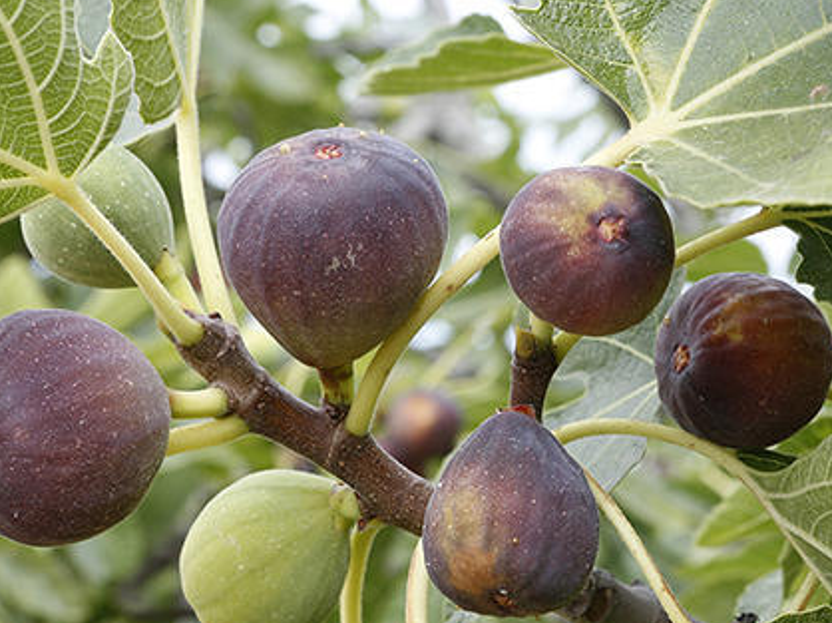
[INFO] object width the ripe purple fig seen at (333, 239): 4.5 centimeters.
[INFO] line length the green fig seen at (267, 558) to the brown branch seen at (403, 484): 3.3 centimeters.
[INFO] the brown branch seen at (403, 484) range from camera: 43.1 centimeters.
